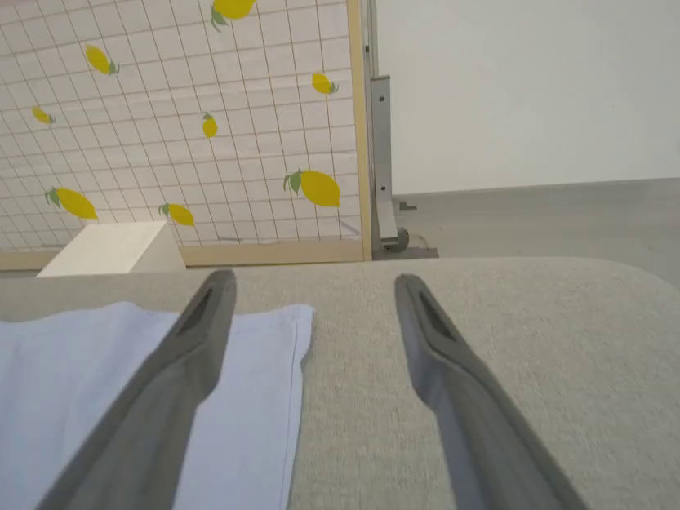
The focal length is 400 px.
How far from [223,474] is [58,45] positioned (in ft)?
2.736

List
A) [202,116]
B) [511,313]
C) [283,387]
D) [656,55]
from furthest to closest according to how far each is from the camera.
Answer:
[656,55], [202,116], [511,313], [283,387]

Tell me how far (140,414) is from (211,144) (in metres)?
0.813

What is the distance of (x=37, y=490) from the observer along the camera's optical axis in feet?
0.709

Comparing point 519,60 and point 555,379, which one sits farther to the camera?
point 519,60

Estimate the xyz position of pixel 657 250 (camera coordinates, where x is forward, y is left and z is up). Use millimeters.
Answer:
(907, -676, 9)

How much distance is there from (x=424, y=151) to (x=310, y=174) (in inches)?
12.67

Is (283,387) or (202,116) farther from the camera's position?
(202,116)

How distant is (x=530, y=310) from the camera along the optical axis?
0.329m

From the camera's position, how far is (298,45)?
27.00 inches

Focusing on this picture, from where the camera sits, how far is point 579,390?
10.47 inches

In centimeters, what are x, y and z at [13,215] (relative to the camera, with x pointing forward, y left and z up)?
(93.4, 82.7, 10.1)

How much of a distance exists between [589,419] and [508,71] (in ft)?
2.706

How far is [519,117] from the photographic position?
3.076 feet

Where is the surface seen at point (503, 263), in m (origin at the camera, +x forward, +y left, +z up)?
(0.398, -0.154, -0.008)

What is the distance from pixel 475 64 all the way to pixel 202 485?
91.9 centimetres

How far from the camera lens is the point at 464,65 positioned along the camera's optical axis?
0.875m

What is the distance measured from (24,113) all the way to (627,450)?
3.482 ft

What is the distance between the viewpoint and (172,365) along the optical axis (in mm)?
75

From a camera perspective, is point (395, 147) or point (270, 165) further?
point (395, 147)

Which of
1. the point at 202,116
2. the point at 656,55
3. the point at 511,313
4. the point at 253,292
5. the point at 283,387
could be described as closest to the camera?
the point at 283,387

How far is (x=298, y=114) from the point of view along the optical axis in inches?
29.89

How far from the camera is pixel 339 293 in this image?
35.5 centimetres
